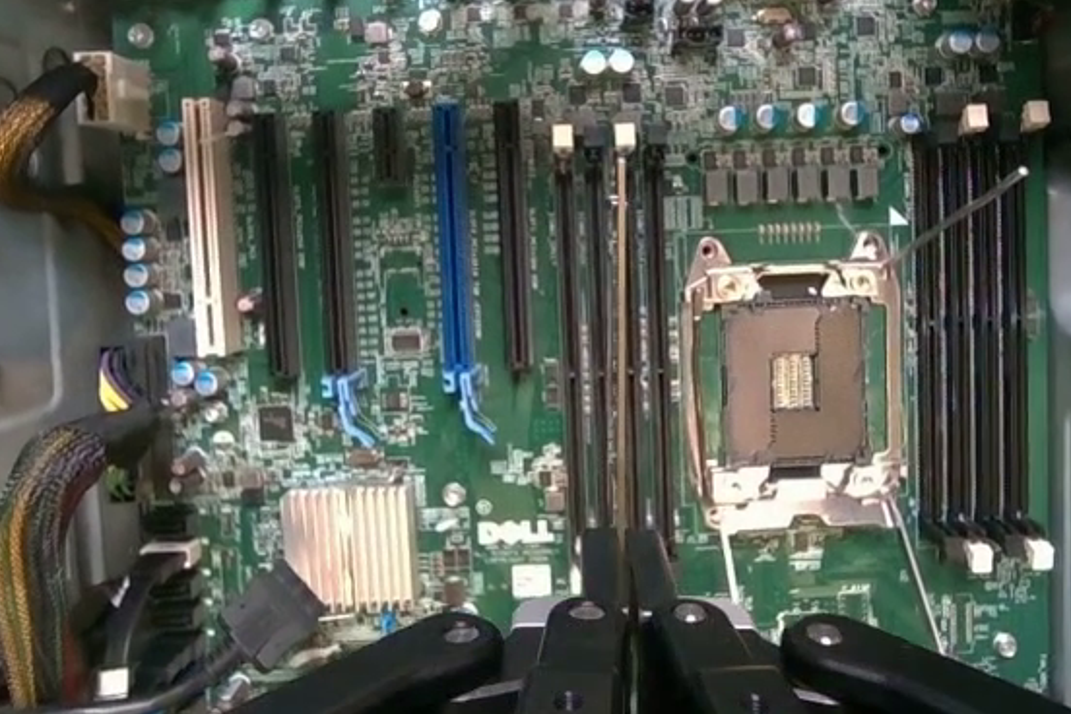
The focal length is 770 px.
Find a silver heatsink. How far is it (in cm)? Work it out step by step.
Position in the image: (350, 546)
Edge pixels: (283, 549), (415, 544)
Span in pixels = √((415 − 283)² + (549 − 544)²) = 132 px
Real span ≈ 4.5 cm
Depth = focal length × real span ÷ span in pixels = 770 × 4.5 ÷ 132 = 26.2 cm
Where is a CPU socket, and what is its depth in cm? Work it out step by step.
Position in the image: (794, 383)
Edge pixels: (789, 264), (795, 518)
Span in pixels = √((795 − 789)² + (518 − 264)²) = 254 px
Real span ≈ 8.8 cm
Depth = focal length × real span ÷ span in pixels = 770 × 8.8 ÷ 254 = 26.7 cm
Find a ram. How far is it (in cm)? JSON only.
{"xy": [619, 334], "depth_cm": 25.9}
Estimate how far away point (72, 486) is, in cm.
19.4
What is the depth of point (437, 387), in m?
0.27
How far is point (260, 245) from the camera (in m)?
0.26
